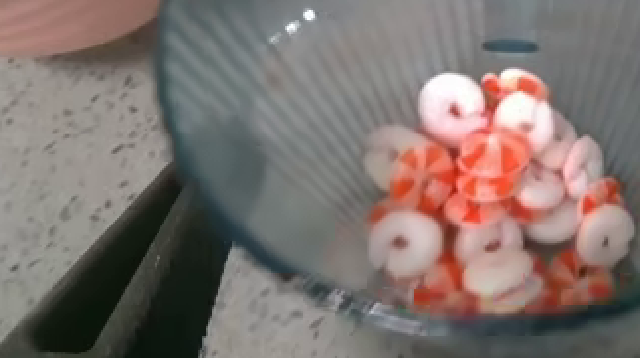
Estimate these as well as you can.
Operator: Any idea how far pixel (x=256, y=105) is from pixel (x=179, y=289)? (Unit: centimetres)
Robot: My estimate is 4.2 centimetres.
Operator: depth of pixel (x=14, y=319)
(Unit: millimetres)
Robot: That's 204 millimetres.
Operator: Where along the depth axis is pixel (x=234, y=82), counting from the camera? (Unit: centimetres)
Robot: 12.1 centimetres, roughly.
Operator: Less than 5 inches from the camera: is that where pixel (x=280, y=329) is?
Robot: no
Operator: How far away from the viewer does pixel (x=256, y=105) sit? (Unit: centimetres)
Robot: It's about 12.6 centimetres away.
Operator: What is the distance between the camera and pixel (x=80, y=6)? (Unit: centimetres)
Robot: 17.8 centimetres.
